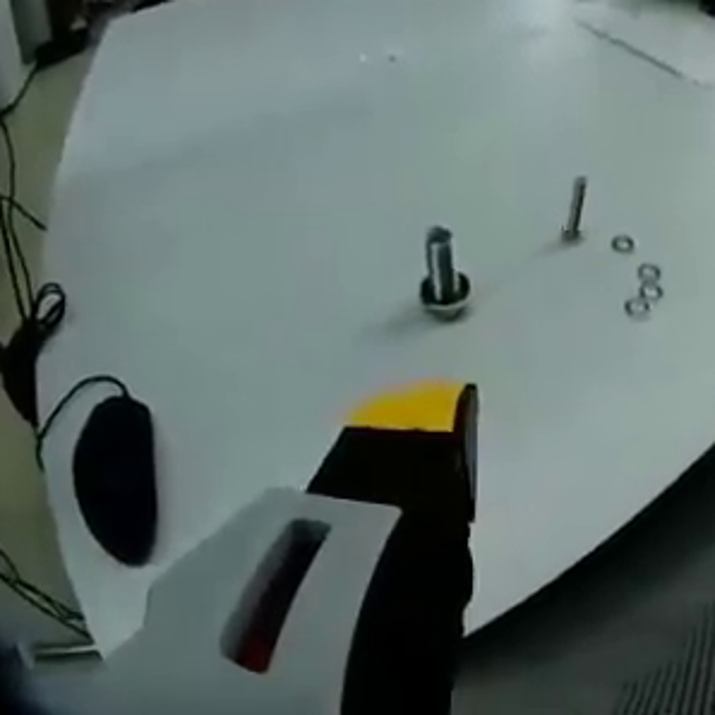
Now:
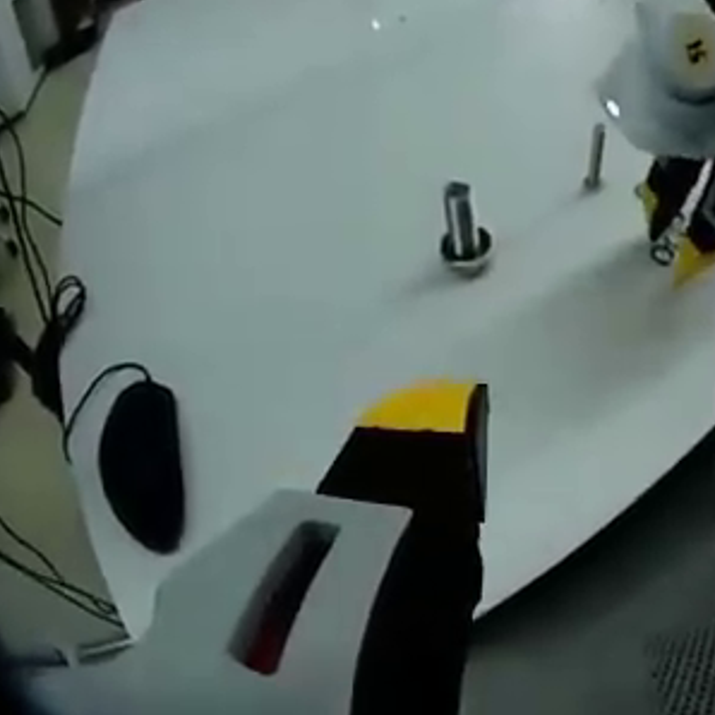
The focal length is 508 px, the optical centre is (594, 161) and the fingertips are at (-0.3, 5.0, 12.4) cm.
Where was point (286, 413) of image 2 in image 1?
[261, 437]
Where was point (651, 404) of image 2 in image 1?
[628, 444]
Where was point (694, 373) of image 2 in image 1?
[670, 415]
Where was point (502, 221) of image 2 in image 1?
[481, 268]
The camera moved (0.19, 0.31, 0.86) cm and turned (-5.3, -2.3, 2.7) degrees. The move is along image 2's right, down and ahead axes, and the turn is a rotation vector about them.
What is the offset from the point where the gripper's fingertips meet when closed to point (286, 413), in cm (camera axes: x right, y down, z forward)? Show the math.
In image 1: (261, 437)
Lens distortion: too large to triangulate
Depth ≈ 23.5 cm
Right of the camera ≈ -18.5 cm
Down from the camera ≈ 15.1 cm
From the fingertips = (right, down, depth) - fingertips = (-18.5, 15.1, 23.5) - (-0.3, 5.0, 12.4) = (-18.2, 10.1, 11.1) cm
Would the fingertips close on that exact spot? no
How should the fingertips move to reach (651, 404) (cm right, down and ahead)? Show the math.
In image 1: (628, 444)
Lens distortion: too large to triangulate
Depth ≈ 27.4 cm
Right of the camera ≈ 3.3 cm
Down from the camera ≈ 14.3 cm
From the fingertips = (right, down, depth) - fingertips = (3.3, 14.3, 27.4) - (-0.3, 5.0, 12.4) = (3.6, 9.3, 15.0) cm
Would the fingertips close on that exact spot? no
